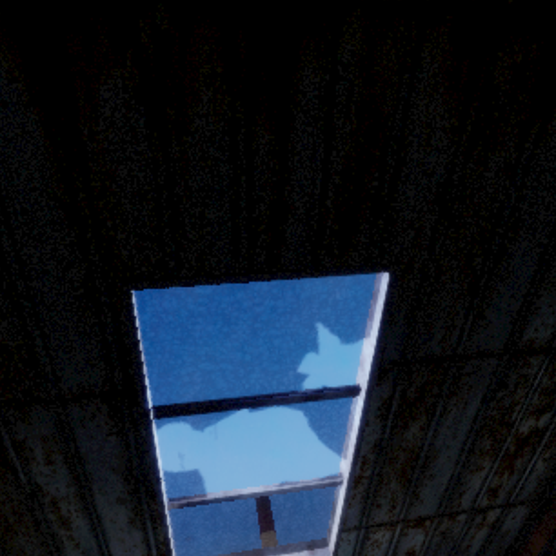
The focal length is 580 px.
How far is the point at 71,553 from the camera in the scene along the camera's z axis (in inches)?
231

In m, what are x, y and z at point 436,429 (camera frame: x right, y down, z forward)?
(1.60, 1.56, 5.68)

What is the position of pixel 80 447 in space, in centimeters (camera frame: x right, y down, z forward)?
(-168, 148, 492)

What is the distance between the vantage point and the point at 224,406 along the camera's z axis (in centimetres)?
502

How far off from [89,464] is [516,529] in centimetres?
567

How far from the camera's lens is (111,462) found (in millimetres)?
5108

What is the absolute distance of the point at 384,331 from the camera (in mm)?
4653

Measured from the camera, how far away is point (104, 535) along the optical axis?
18.9 ft

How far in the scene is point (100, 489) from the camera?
17.4 ft

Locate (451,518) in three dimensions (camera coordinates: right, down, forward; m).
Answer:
(2.15, 3.02, 6.89)

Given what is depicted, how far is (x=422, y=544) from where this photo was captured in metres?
7.18

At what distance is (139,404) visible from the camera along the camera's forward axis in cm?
472

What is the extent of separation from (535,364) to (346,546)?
3.31 metres

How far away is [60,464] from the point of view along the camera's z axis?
500 centimetres
